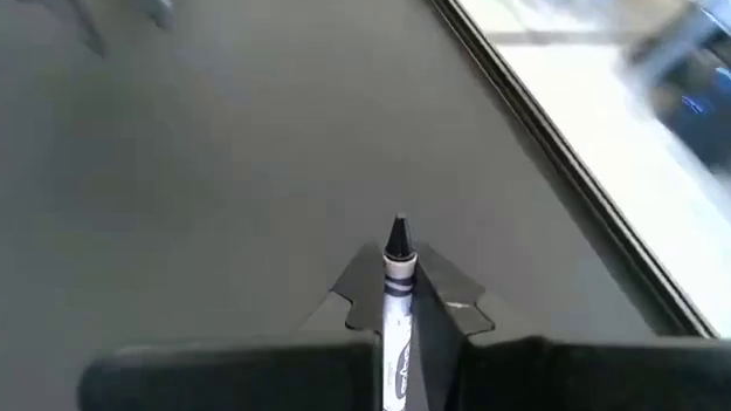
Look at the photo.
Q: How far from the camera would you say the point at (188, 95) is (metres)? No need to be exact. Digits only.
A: 0.3
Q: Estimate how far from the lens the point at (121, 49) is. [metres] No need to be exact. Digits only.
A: 0.3
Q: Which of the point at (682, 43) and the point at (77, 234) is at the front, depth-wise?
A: point at (77, 234)
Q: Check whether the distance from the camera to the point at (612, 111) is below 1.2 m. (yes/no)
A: no
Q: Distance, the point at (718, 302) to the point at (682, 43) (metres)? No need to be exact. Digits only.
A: 1.6
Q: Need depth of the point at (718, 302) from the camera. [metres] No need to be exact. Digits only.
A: 1.6
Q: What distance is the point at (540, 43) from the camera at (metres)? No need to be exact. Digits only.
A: 2.3
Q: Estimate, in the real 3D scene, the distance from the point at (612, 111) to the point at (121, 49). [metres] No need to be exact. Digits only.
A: 2.5
